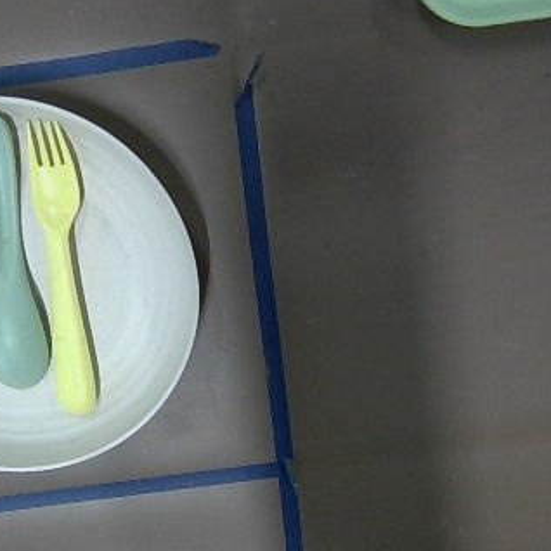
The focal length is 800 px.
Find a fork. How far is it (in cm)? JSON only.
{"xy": [54, 177], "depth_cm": 41.1}
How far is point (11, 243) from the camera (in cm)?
42.8
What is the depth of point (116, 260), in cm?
43.8
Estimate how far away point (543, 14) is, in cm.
39.7
